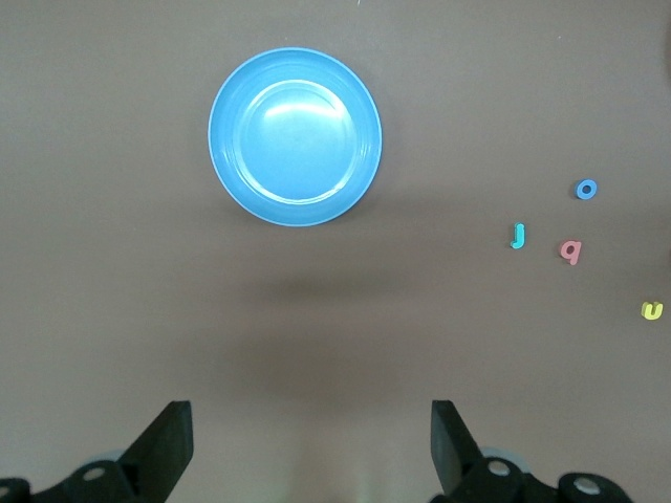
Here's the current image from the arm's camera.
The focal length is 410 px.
whats the distance to the blue plate at (295,135) from the gripper fingers
Answer in cm. Return JSON.
=> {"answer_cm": 38.0}
